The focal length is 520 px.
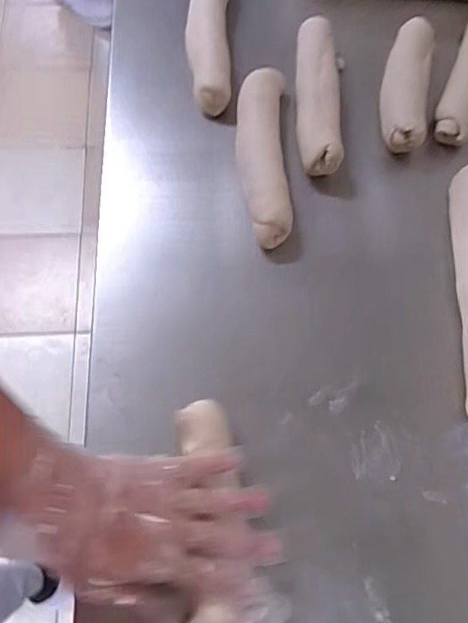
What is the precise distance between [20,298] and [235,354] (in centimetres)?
109.7

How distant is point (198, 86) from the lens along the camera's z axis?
0.615m

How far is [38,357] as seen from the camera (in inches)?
55.83

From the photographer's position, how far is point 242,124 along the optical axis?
0.597m

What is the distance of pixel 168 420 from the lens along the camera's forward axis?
493mm

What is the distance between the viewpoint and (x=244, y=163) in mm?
565

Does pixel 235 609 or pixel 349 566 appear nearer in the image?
pixel 235 609

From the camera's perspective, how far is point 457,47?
67.1cm

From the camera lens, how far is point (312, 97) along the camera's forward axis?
61.3cm

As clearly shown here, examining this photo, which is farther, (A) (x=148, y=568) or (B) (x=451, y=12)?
(B) (x=451, y=12)

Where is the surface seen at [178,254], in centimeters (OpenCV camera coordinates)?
(-6.0, -6.2, 56.8)

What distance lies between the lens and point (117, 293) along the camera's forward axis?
0.557m

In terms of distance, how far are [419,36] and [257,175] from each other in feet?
1.020

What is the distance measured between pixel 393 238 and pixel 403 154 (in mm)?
119

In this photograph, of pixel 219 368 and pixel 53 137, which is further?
pixel 53 137

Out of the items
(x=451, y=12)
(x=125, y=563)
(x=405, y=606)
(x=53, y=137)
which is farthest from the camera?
(x=53, y=137)

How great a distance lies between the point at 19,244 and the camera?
1.522 m

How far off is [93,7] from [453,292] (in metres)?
1.756

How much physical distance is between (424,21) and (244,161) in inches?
12.99

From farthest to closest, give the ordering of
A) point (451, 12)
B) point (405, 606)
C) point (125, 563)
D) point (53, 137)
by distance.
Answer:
1. point (53, 137)
2. point (451, 12)
3. point (405, 606)
4. point (125, 563)

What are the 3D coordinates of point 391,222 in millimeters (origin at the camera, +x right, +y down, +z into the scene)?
(173, -98, 571)

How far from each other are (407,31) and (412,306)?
0.367 meters

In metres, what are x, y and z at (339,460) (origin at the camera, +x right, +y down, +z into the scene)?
(0.100, 0.142, 0.486)
